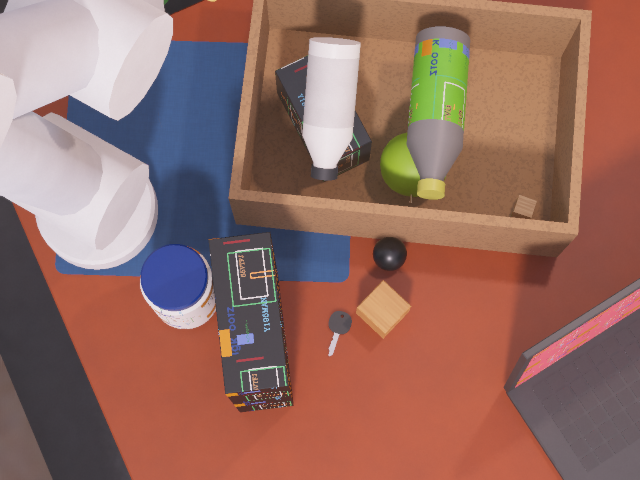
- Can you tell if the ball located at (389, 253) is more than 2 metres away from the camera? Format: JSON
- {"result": false}
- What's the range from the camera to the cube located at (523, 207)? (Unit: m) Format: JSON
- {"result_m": 1.42}
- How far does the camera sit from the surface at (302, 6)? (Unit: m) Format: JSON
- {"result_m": 1.42}
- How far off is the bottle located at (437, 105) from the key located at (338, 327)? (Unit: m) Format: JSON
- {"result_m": 0.28}
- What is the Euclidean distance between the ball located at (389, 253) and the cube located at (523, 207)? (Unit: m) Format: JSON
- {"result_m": 0.17}
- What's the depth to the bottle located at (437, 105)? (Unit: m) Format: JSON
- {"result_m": 1.33}
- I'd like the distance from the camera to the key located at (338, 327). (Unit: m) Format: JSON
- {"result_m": 1.41}
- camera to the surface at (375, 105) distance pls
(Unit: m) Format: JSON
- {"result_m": 1.47}
